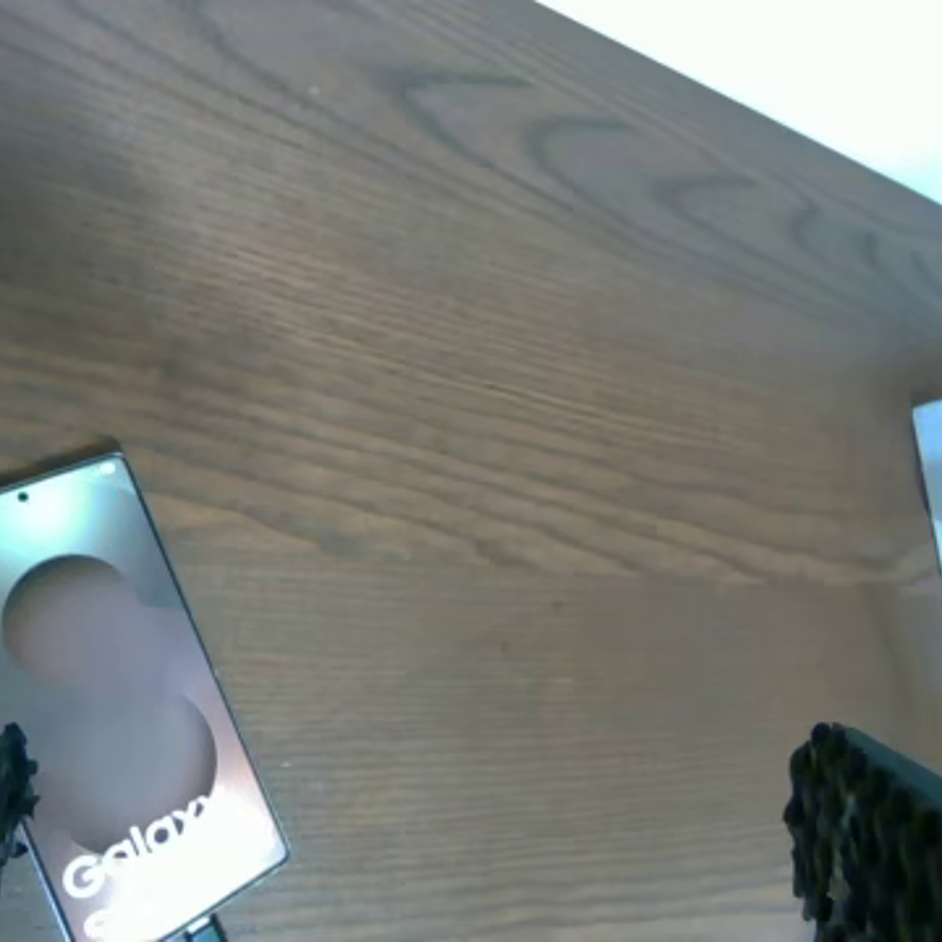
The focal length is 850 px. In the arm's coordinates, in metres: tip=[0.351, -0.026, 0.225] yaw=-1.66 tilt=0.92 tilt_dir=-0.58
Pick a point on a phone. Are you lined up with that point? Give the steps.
Phone: pixel (53, 590)
Going straight down, the gripper lands at: (49, 756)
Error right in the image: about -0.006 m
Error up in the image: about 0.055 m
Image right, in the arm's axes = (cos(yaw), sin(yaw)) = (cos(-1.66), sin(-1.66)) = (-0.089, -0.996)
Image up, in the arm's axes = (-sin(yaw), cos(yaw)) = (0.996, -0.089)
Move = error right * image right + error up * image up = -0.006 * (-0.089, -0.996) + 0.055 * (0.996, -0.089) = (0.055, 0.001) m
Target = tip + move = (0.351, -0.026) + (0.055, 0.001) = (0.406, -0.025) m
Length of the move = sqrt(0.055^2 + 0.001^2) = 0.055 m
Lined up (within 0.02 m)? 0.055 >= 0.02, so no
